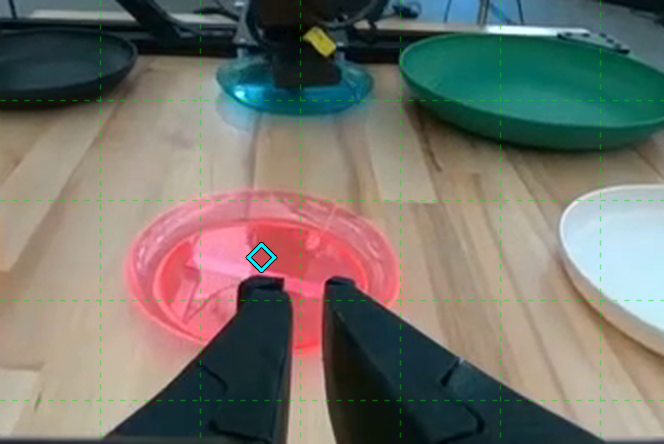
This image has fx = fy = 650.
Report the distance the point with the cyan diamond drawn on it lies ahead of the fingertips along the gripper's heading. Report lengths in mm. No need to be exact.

267 millimetres

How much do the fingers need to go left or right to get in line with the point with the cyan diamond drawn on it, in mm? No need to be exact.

4 millimetres to the left

